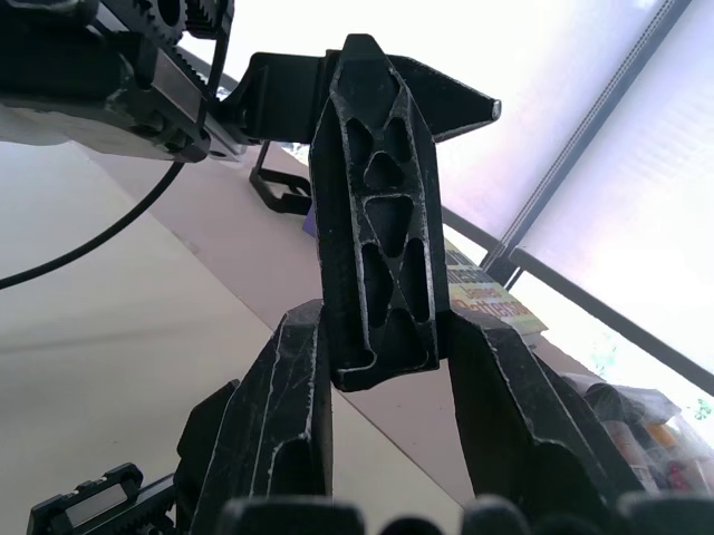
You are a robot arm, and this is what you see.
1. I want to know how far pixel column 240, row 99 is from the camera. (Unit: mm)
Pixel column 240, row 99 sits about 138 mm away.
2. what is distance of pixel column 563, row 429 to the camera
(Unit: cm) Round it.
About 6 cm.
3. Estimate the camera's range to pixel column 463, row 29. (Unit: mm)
819 mm, roughly.
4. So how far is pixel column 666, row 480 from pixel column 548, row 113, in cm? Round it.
Around 63 cm, point to point.
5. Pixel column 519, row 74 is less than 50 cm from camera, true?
no
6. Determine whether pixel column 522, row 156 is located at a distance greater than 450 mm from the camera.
yes
